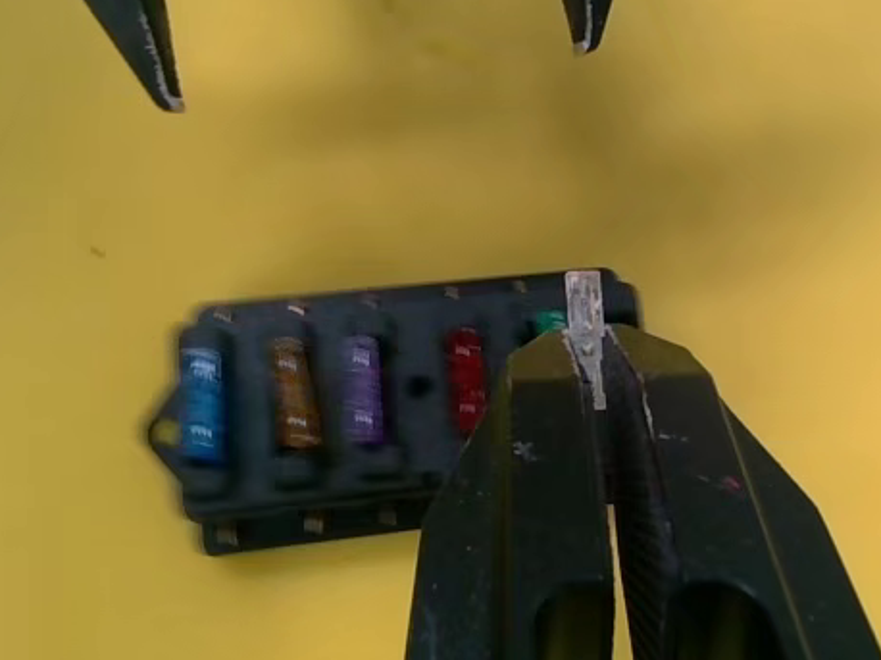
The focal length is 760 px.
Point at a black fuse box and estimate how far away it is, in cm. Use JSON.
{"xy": [266, 493], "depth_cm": 13.9}
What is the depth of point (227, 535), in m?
0.146
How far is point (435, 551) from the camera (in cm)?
6.2
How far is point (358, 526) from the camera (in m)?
0.150
